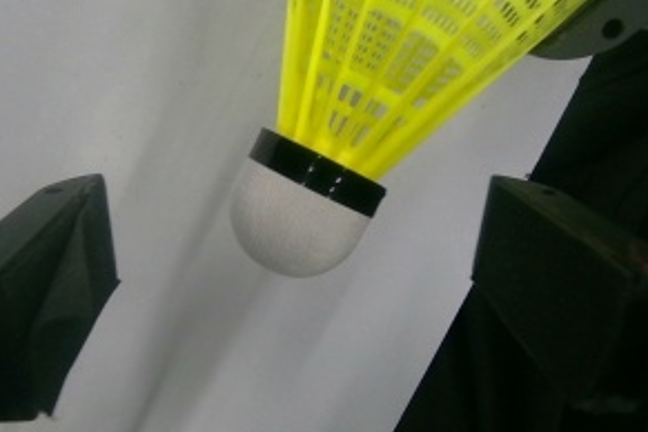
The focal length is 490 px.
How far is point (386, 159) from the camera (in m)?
0.088
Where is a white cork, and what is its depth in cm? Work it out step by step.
Pixel: (299, 230)
Edge pixels: (231, 200), (345, 256)
Size in the image = √((345 - 231)² + (256 - 200)²) = 127 px
Actual size ≈ 2.4 cm
Depth = focal length · actual size / size in the image = 490 · 2.4 / 127 = 9.3 cm
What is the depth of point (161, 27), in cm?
13.7
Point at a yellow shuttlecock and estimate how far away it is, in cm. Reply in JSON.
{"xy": [406, 34], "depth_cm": 7.7}
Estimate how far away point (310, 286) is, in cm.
16.3
